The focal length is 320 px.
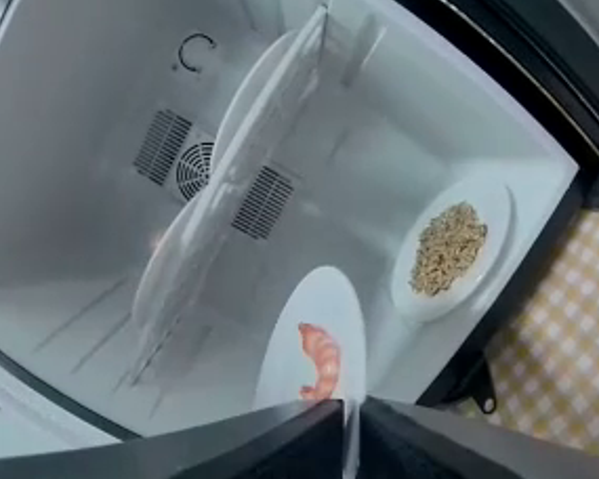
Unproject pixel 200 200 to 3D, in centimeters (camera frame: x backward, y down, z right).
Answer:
(-22.6, -2.8, -7.1)

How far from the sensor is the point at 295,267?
0.415m

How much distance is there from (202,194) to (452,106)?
19.9 centimetres

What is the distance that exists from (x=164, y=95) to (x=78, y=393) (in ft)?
1.082

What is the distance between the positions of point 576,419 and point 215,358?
1.173ft

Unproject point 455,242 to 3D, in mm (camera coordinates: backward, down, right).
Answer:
(-255, 2, 136)

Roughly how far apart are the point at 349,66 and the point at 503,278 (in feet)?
0.739

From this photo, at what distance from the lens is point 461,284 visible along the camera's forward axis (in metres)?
0.229

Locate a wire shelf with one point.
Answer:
[228,171]

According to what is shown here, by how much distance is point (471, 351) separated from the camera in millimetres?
222

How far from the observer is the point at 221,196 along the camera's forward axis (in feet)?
0.764

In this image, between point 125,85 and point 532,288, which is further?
point 125,85

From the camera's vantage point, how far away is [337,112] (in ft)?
1.182

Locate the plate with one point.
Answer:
(324, 335)

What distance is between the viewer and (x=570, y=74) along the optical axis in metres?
0.118

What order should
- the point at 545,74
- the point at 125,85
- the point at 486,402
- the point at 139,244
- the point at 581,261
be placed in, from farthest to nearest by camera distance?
1. the point at 139,244
2. the point at 125,85
3. the point at 486,402
4. the point at 581,261
5. the point at 545,74

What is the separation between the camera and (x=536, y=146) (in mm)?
183

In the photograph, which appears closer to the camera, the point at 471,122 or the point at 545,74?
the point at 545,74

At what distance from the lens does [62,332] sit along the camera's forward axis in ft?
0.901
